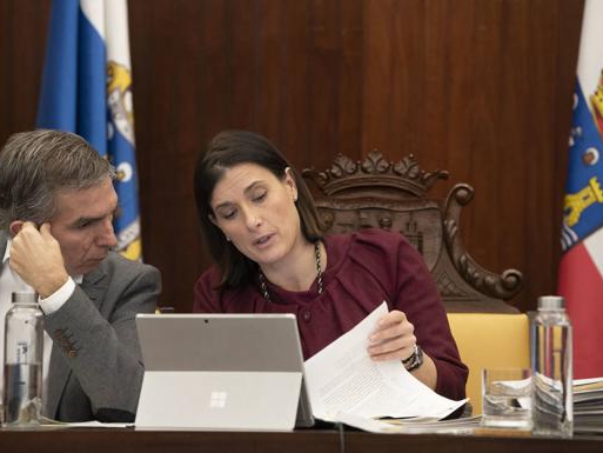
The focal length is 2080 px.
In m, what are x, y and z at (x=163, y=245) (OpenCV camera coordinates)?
(-0.54, 0.07, 8.15)

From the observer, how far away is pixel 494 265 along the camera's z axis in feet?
26.1

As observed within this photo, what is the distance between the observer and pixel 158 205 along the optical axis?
26.7ft

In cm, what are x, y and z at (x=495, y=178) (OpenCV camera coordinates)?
(74, -18, 796)

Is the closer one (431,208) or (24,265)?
(24,265)

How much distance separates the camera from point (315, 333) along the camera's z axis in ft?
16.5

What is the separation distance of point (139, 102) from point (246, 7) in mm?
559

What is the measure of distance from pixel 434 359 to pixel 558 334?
156 cm

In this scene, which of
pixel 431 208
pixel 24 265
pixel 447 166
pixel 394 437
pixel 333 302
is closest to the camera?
pixel 394 437

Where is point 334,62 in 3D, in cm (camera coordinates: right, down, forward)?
(13, -63, 805)

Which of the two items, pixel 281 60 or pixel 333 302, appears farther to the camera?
pixel 281 60

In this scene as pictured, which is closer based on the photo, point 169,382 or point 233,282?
point 169,382

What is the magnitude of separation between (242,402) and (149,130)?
5045 millimetres

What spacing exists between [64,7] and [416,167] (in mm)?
1653

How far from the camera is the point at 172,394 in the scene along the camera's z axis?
322cm

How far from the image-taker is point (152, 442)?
9.52 feet

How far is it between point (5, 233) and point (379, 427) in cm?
209

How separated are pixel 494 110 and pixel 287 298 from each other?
297cm

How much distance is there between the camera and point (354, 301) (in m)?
5.09

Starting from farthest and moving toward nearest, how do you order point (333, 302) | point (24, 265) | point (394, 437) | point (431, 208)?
point (431, 208) > point (333, 302) > point (24, 265) > point (394, 437)

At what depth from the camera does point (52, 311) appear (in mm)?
3964

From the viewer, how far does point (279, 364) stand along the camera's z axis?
3190 millimetres

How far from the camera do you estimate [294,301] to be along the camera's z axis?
5.14 metres
